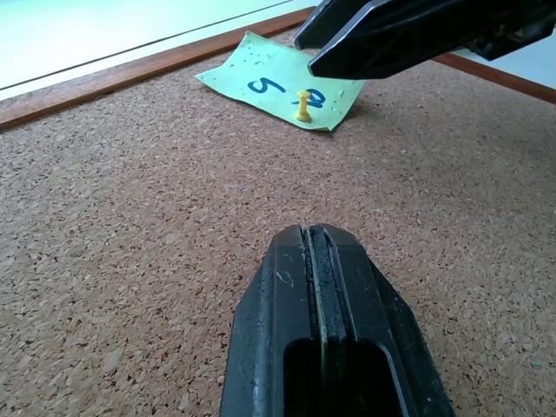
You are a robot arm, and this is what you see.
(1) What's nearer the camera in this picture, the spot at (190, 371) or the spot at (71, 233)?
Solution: The spot at (190, 371)
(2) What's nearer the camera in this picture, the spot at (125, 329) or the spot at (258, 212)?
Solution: The spot at (125, 329)
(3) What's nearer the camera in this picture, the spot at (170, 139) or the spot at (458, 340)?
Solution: The spot at (458, 340)
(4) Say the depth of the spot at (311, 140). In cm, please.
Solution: About 15.8 cm
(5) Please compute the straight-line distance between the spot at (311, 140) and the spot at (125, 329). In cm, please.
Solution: About 11.0 cm
